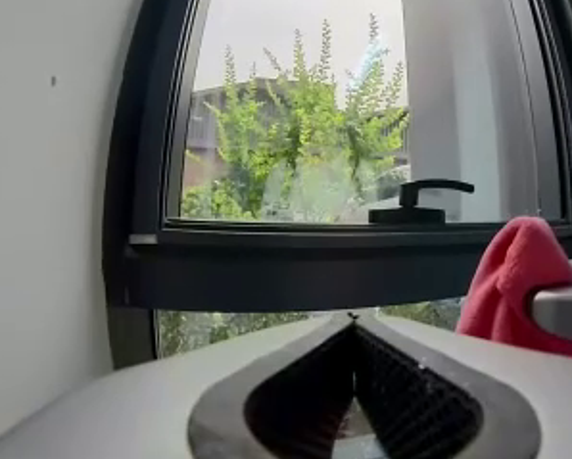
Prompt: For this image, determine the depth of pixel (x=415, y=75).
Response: 18.0 in.

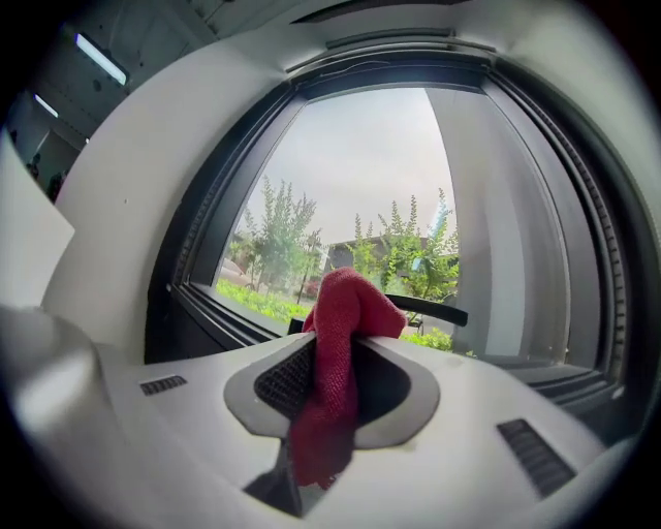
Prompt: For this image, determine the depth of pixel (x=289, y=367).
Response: 2.6 in.

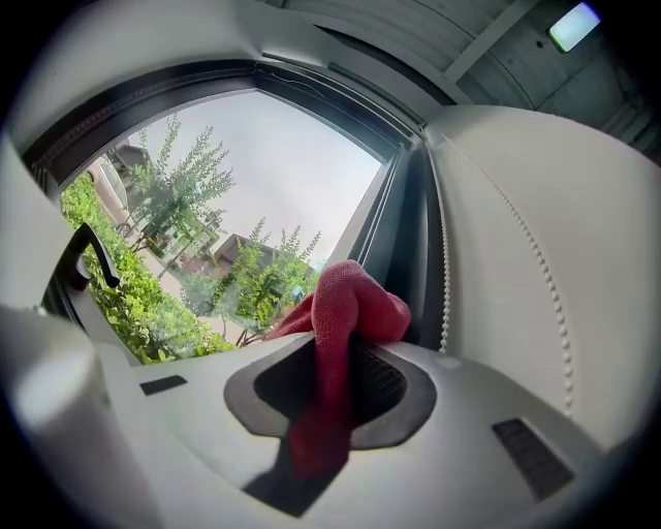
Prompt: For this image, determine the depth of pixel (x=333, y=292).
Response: 3.7 in.

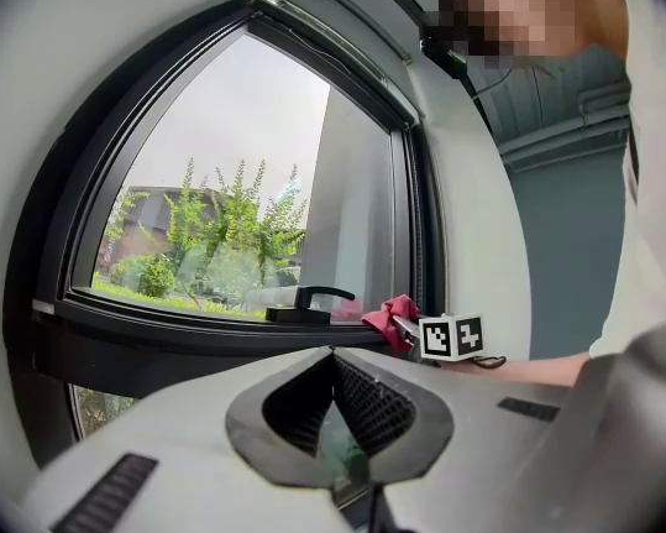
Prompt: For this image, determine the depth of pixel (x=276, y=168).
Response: 14.7 in.

